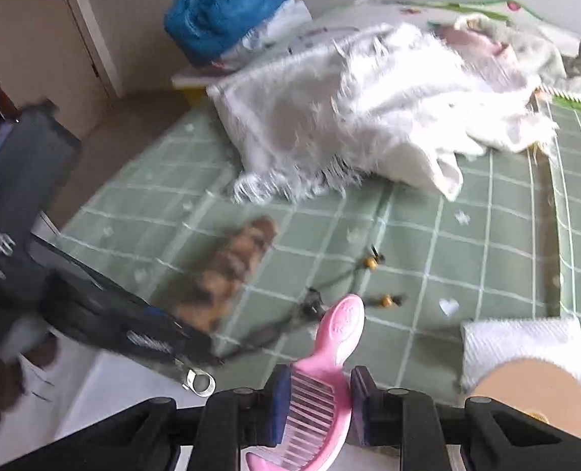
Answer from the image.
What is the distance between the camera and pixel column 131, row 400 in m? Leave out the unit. 0.274
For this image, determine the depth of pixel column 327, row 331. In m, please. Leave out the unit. 0.150
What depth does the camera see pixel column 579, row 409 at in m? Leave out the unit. 0.126
